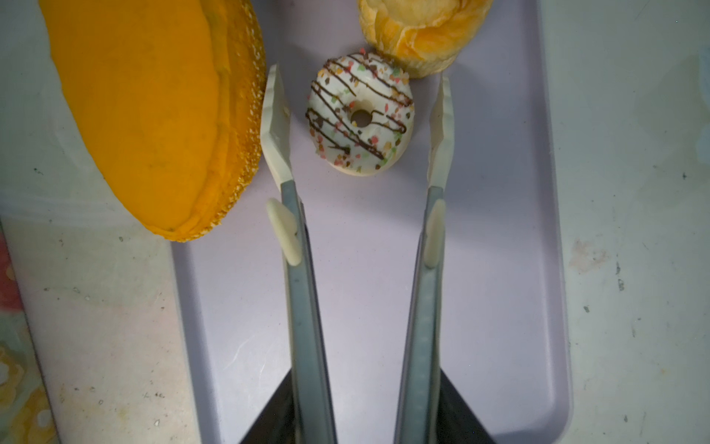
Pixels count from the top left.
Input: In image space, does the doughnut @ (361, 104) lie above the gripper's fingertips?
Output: Yes.
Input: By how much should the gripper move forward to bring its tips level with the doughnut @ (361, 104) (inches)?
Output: About 4.3 inches.
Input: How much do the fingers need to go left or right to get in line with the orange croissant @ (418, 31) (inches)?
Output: Right by 1.4 inches.
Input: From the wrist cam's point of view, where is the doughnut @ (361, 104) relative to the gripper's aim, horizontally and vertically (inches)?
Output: Right by 0.1 inches, up by 3.3 inches.
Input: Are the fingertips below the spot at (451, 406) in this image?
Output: No.
